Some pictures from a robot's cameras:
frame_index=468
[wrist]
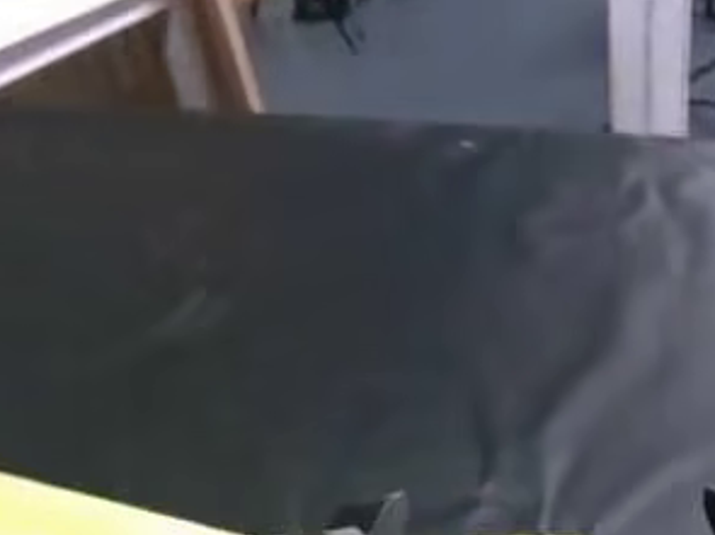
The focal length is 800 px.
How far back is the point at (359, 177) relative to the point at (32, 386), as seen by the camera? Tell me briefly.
5.2 in more distance.
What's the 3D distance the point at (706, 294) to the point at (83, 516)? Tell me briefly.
They're about 11.4 in apart.
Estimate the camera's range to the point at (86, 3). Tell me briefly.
Depth: 45.1 in.
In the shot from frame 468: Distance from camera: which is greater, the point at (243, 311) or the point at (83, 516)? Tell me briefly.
The point at (243, 311) is the more distant one.
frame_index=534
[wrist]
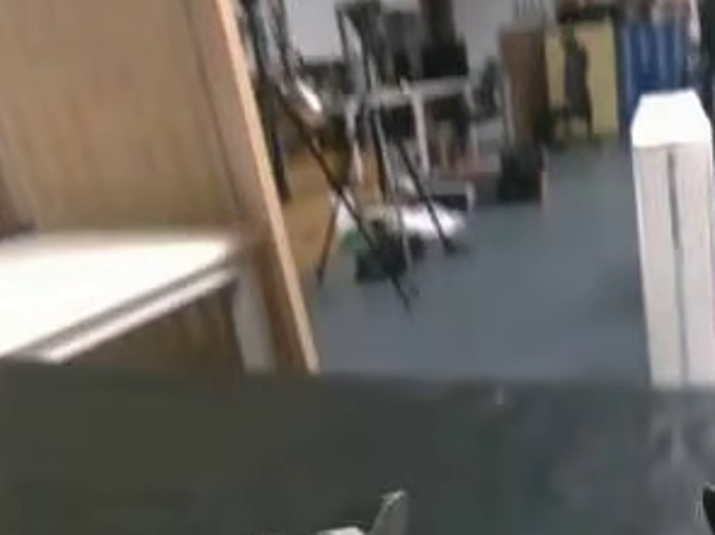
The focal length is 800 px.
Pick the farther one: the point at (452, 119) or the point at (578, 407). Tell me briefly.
The point at (452, 119) lies farther out.
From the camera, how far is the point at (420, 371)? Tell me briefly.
I'd say 109.1 in.
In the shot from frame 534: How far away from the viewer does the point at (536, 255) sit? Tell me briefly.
It's 158.4 in away.
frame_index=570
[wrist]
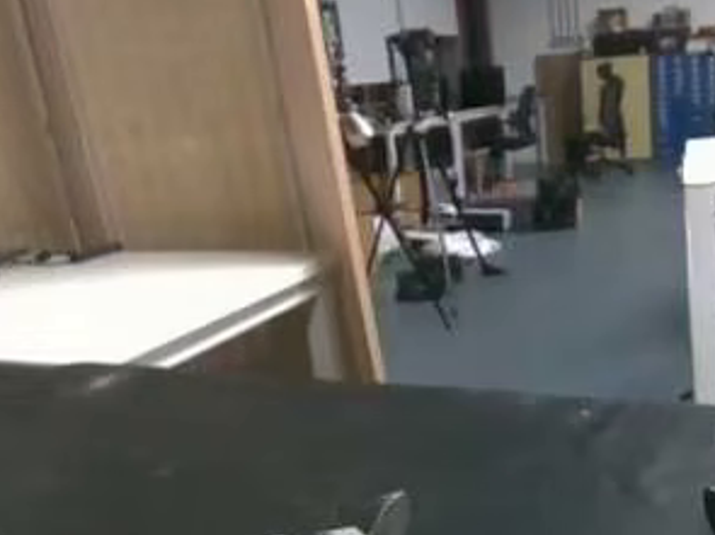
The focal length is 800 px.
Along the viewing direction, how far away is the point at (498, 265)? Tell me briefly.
Roughly 176.8 in from the viewpoint.
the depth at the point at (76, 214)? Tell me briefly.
It's 78.5 in away.
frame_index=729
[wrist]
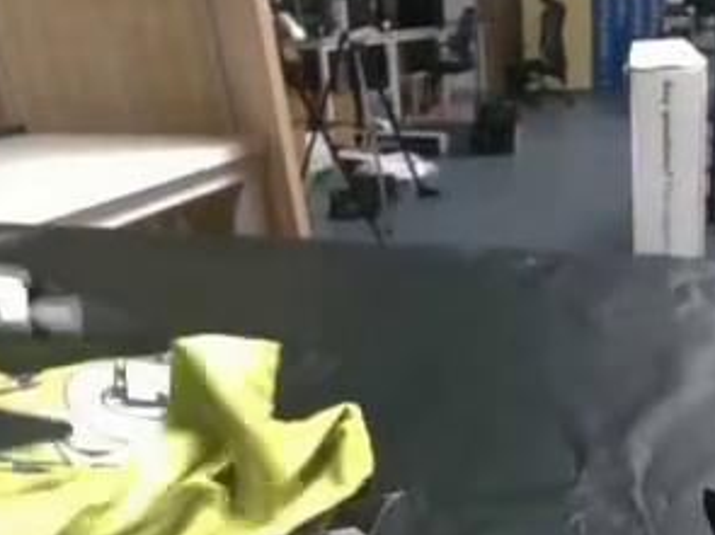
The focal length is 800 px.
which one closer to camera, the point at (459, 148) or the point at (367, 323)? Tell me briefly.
It's the point at (367, 323).
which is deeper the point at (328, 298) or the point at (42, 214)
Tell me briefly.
The point at (42, 214) is more distant.
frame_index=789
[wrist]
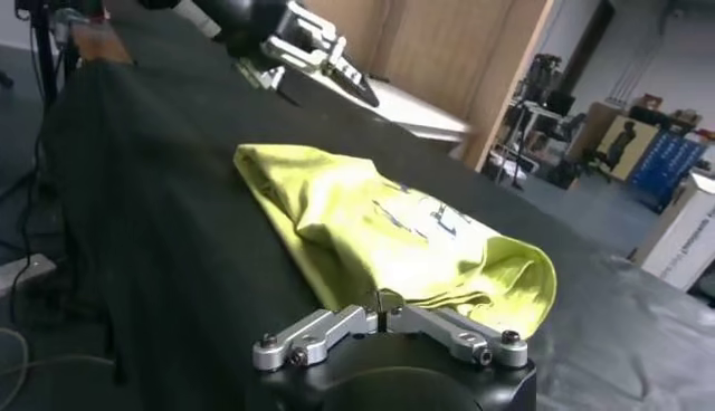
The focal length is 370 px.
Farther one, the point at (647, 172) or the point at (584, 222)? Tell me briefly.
I think the point at (647, 172).
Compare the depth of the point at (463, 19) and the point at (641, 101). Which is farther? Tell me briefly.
The point at (641, 101) is the farther one.
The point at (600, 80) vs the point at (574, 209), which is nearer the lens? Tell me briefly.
The closer one is the point at (574, 209).
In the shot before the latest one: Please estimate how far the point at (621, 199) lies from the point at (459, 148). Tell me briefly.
Around 53.5 in.
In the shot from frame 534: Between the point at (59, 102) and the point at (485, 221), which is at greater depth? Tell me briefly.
Farther: the point at (485, 221)
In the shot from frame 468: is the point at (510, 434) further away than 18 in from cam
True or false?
false
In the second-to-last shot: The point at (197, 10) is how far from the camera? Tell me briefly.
Its depth is about 59.3 in.
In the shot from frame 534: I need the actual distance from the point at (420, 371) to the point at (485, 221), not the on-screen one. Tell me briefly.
~87.1 in
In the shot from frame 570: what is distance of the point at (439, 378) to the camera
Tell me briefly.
118.0 in.
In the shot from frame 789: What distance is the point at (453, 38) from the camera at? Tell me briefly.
Its depth is about 63.1 in.
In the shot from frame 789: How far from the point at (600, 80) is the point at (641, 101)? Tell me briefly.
approx 23.2 in
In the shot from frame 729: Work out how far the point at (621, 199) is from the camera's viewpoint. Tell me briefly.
131.3 in.
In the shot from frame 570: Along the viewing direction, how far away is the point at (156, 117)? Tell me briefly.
It's about 73.1 in away.
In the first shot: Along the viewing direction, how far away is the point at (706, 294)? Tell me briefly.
Roughly 14.6 in.
